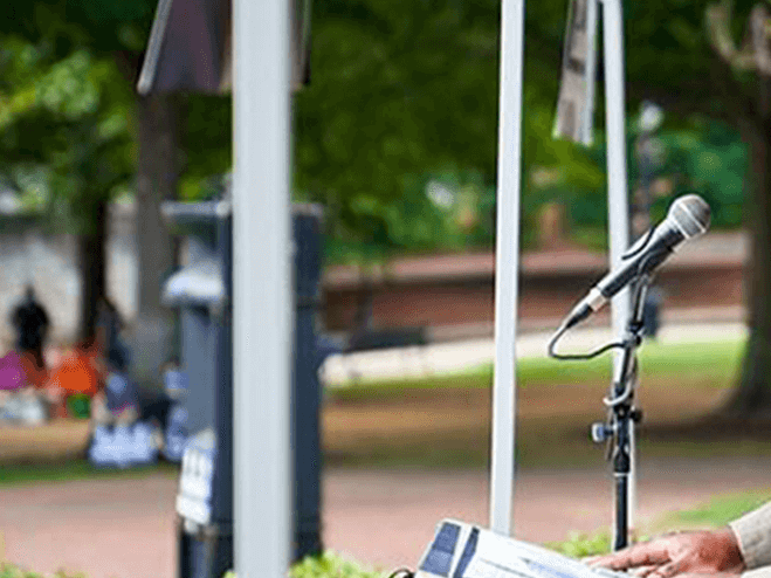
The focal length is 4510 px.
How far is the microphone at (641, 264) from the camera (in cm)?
697.5
